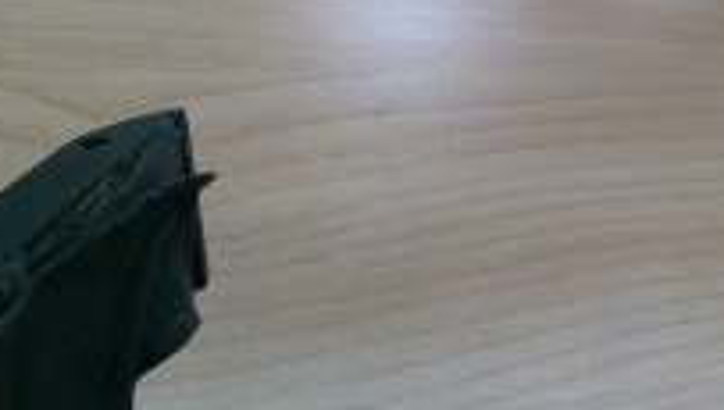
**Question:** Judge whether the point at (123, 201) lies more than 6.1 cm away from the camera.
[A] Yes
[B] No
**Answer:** A

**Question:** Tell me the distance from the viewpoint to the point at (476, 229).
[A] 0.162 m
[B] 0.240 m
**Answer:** A

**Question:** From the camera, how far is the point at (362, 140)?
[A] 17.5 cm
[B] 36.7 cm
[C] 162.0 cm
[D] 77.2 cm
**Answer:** A

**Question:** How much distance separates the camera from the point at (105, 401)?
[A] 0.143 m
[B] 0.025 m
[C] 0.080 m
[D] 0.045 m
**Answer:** C

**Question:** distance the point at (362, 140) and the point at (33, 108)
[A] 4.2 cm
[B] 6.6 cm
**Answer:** B

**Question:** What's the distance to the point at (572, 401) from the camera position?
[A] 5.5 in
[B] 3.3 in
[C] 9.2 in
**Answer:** A

